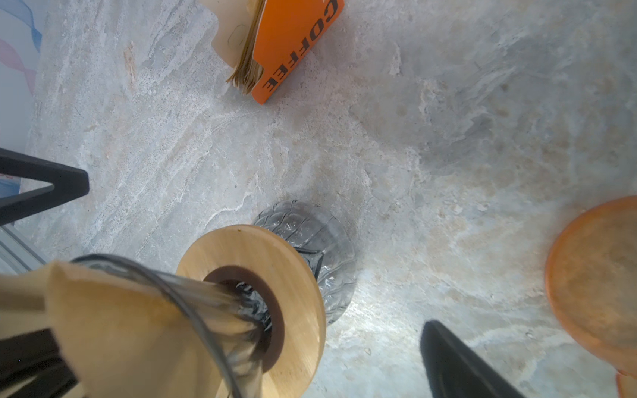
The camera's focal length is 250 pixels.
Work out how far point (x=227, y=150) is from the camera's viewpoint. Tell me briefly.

Point (x=227, y=150) appears at a camera distance of 26.6 cm.

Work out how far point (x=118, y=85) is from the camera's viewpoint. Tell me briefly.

Point (x=118, y=85) appears at a camera distance of 30.9 cm.

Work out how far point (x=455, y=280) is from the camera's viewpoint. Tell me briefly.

Point (x=455, y=280) appears at a camera distance of 21.0 cm.

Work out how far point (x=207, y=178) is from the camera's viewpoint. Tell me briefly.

Point (x=207, y=178) appears at a camera distance of 27.6 cm.

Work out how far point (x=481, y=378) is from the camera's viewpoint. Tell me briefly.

Point (x=481, y=378) appears at a camera distance of 7.4 cm.

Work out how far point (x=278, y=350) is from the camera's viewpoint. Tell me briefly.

Point (x=278, y=350) appears at a camera distance of 13.6 cm.

